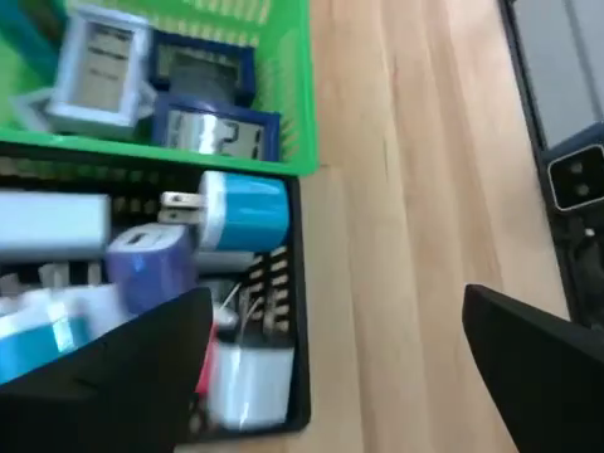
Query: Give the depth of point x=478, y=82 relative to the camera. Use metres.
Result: Depth: 0.344 metres.
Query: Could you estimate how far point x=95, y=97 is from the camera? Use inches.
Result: It's 7.4 inches away.
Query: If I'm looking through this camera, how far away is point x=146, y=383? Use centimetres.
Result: It's about 7.2 centimetres away.
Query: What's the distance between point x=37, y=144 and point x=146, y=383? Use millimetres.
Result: Looks like 117 millimetres.
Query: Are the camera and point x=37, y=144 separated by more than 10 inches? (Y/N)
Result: N
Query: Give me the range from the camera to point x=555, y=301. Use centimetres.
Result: About 30.5 centimetres.
